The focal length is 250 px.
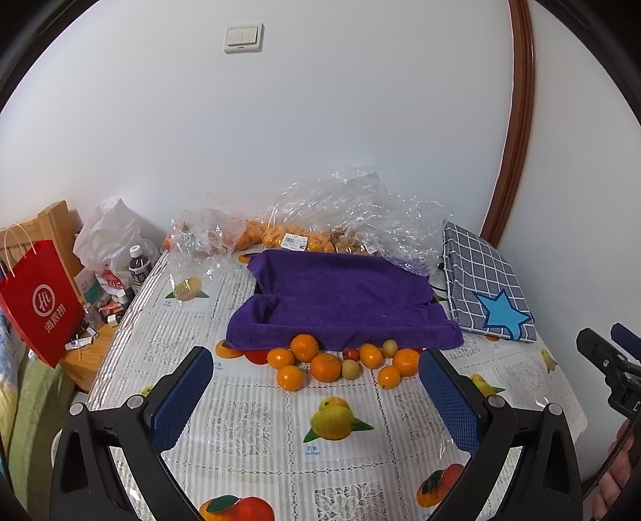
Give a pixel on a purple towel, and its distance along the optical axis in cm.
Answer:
[341, 298], 45.3 cm

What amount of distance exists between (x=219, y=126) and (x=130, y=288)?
0.469m

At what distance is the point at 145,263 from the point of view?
1.578ft

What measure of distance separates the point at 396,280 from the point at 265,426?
38.6cm

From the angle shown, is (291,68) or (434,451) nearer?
(434,451)

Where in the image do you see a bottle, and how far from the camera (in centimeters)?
(138, 266), 46.6 centimeters

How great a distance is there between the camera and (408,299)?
46.8 centimetres

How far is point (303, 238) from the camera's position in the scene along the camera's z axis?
1.834ft

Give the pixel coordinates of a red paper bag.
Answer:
(39, 300)

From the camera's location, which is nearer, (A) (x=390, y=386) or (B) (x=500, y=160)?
(A) (x=390, y=386)

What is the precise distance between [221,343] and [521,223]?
2.806 ft

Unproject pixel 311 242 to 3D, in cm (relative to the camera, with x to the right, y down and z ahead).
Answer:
(-1.2, -8.1, 55.6)

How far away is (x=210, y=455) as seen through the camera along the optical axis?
21.0 centimetres

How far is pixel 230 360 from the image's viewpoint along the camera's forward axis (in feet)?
1.064

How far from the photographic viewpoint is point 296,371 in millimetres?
298

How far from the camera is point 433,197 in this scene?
2.109ft

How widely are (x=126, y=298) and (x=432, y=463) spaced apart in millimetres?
747

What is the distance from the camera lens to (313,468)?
21.7cm

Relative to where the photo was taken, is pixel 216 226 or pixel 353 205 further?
pixel 353 205

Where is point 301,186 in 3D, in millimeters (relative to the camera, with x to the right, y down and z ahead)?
(-34, -214, 550)

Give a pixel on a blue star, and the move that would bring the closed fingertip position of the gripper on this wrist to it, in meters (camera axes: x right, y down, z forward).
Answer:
[504, 314], offset (0.416, 0.045, 0.293)
